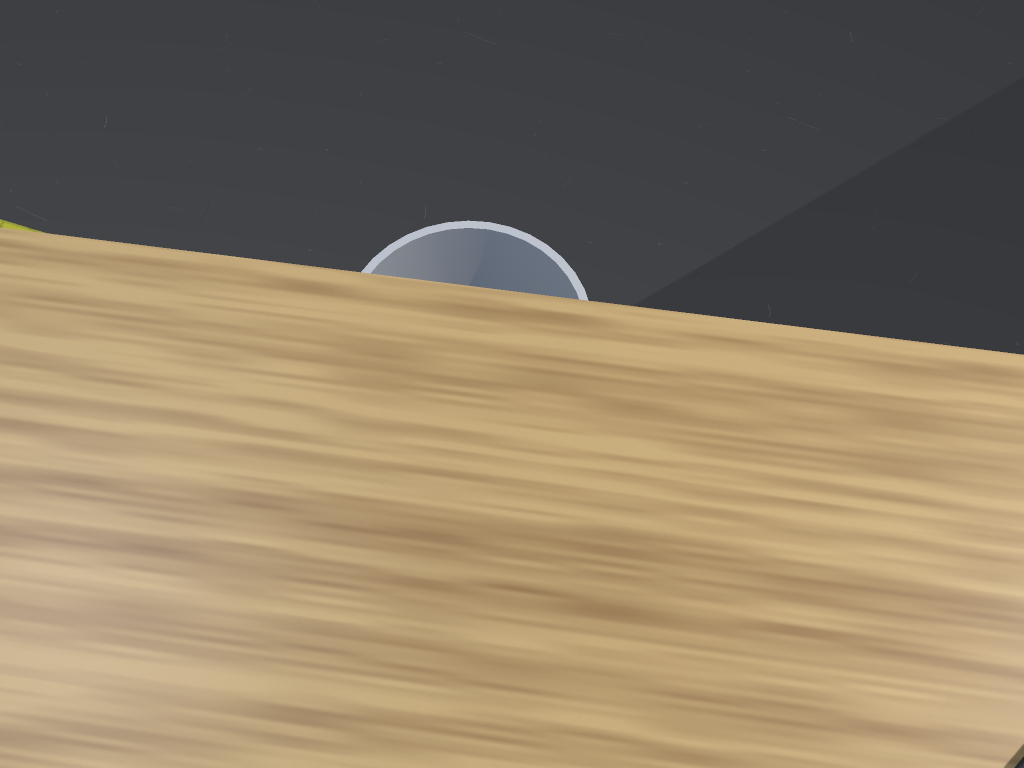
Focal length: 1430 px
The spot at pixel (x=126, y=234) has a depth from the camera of 4.5 ft.
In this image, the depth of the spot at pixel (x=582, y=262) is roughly 4.4 ft.
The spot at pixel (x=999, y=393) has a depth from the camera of 1.0 ft.
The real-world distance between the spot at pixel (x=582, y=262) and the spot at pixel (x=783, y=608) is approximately 3.6 ft.
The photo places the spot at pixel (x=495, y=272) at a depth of 1.7 ft.
